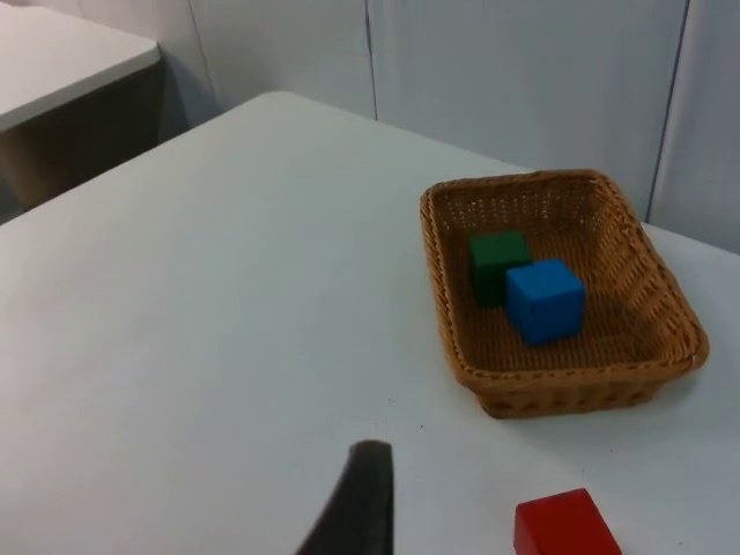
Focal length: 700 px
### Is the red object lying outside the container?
Yes, it is outside

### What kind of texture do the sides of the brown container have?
A woven wicker texture

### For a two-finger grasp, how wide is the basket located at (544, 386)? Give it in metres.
0.198

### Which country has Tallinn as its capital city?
Tallinn is the capital of Estonia.

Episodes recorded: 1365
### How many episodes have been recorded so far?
1365 episodes

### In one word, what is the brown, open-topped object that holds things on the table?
Basket

